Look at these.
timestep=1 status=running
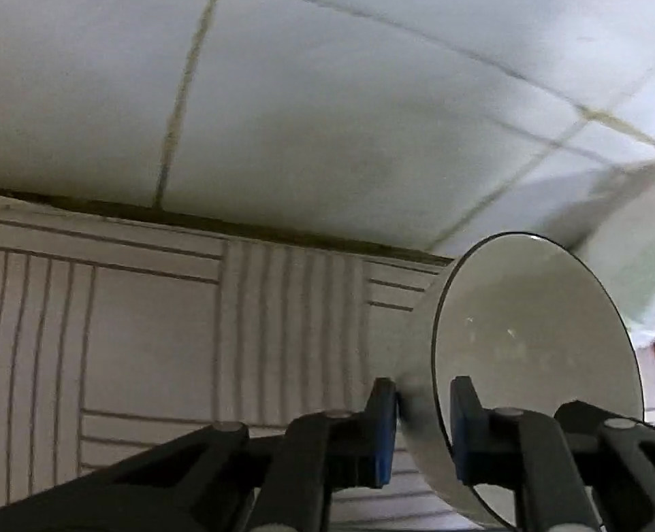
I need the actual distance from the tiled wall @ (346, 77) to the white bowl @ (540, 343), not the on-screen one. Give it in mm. 128 millimeters
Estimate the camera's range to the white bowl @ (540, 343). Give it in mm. 191 millimeters
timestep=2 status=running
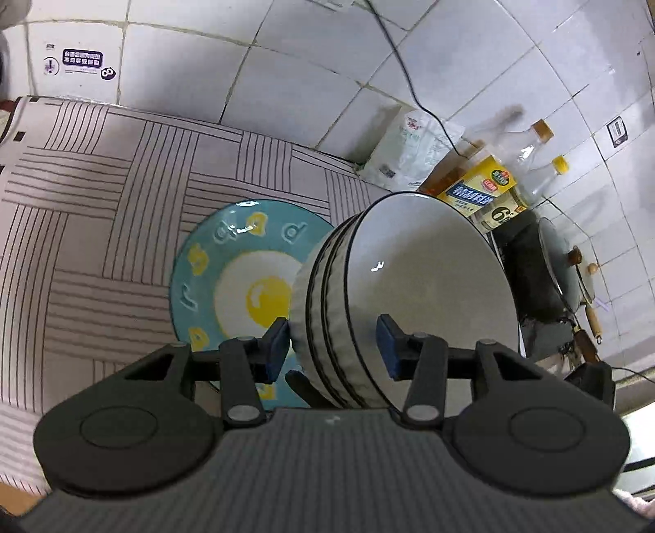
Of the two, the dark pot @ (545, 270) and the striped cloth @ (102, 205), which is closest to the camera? the striped cloth
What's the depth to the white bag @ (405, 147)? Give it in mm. 402 millimeters
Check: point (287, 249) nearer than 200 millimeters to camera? no
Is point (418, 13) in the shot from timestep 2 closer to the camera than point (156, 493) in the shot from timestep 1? no
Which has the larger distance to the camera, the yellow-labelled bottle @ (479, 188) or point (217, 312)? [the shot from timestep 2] the yellow-labelled bottle @ (479, 188)
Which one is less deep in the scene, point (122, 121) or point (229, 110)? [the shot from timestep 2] point (122, 121)
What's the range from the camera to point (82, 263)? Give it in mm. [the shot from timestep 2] 221 millimeters
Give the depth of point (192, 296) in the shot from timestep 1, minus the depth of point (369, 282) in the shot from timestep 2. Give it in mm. 30 millimeters
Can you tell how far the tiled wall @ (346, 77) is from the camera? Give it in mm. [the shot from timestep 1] 171 millimeters
